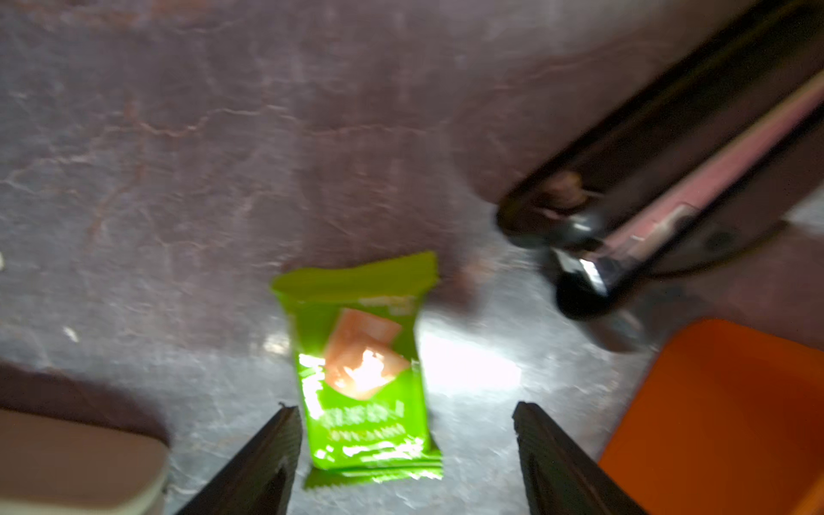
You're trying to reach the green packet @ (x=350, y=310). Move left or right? Left.
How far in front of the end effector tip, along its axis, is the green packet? 1.2 centimetres.
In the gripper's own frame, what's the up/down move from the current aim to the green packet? Up: 3.3 centimetres.
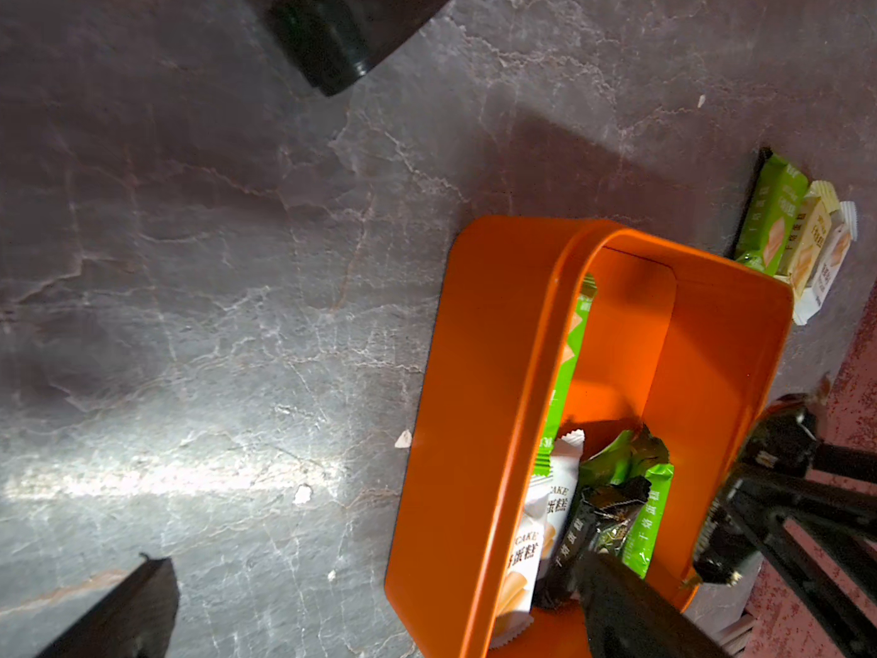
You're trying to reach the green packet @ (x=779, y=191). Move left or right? Right.
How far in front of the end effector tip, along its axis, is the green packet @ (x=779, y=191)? 22.8 centimetres.
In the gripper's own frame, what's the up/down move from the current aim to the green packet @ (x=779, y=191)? Up: 4.2 centimetres.
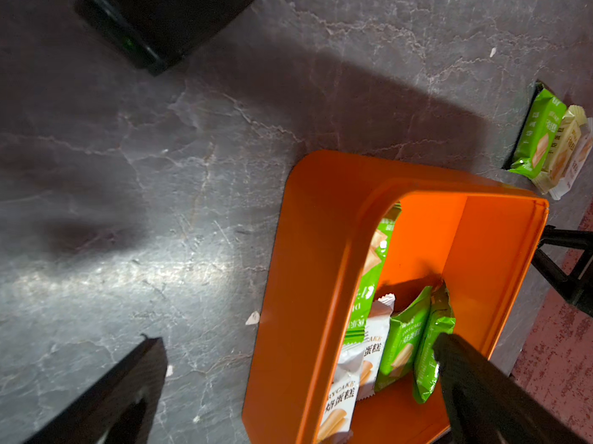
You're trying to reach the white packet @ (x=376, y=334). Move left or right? Right.
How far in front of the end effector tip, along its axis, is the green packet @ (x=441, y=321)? 9.4 centimetres.
